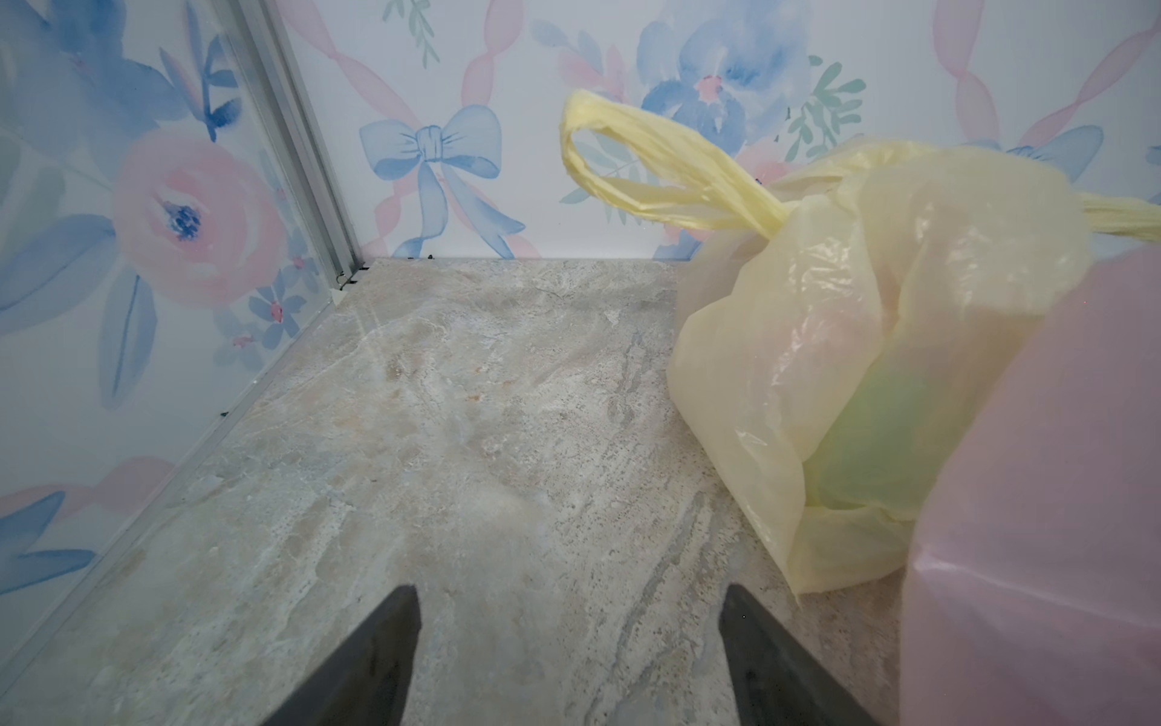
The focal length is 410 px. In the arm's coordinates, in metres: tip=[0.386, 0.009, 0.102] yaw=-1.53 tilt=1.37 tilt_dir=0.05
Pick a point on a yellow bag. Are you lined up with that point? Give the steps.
Yellow bag: at (816, 327)
Going straight down, the gripper lands at: (580, 714)
Error right in the image: about 0.086 m
Error up in the image: about 0.079 m
Image right, in the arm's axes = (cos(yaw), sin(yaw)) = (cos(-1.53), sin(-1.53)) = (0.041, -0.999)
Image up, in the arm's axes = (-sin(yaw), cos(yaw)) = (0.999, 0.041)
Move = error right * image right + error up * image up = 0.086 * (0.041, -0.999) + 0.079 * (0.999, 0.041) = (0.082, -0.083) m
Goal = tip + move = (0.386, 0.009) + (0.082, -0.083) = (0.468, -0.074) m
Length of the move = sqrt(0.082^2 + (-0.083)^2) = 0.117 m
Lined up (within 0.02 m)? 0.117 >= 0.02, so no
